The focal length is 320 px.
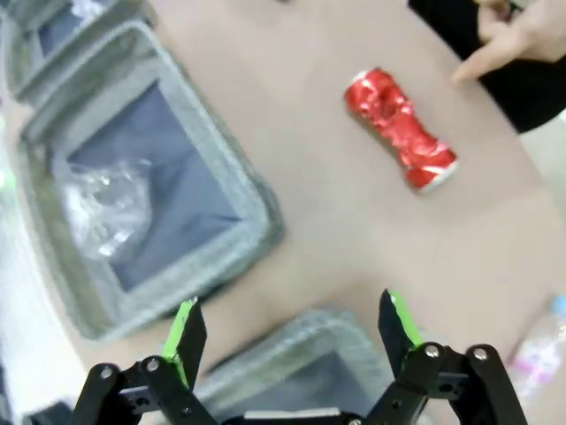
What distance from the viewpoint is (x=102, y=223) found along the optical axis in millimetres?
325

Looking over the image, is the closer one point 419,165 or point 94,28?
point 419,165

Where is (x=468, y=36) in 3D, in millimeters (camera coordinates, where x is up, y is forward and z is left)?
(244, 331, -248)

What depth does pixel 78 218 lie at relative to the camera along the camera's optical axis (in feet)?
1.10

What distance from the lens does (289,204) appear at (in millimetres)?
321

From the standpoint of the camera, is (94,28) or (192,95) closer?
(192,95)

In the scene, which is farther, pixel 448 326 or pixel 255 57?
pixel 255 57

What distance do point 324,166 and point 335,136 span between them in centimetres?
3.4

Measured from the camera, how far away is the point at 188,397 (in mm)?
80

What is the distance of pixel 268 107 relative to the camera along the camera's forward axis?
0.34 metres

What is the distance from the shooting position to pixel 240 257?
0.800 ft

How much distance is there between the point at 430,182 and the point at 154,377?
0.855 feet

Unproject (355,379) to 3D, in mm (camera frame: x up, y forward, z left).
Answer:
(-153, 284, -71)

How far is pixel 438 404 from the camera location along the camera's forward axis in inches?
10.96

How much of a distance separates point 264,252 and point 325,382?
0.467 ft

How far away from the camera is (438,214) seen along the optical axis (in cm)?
30.3

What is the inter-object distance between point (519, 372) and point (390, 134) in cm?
28.4

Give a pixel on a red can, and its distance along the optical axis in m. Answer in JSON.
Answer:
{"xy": [402, 128], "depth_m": 0.270}
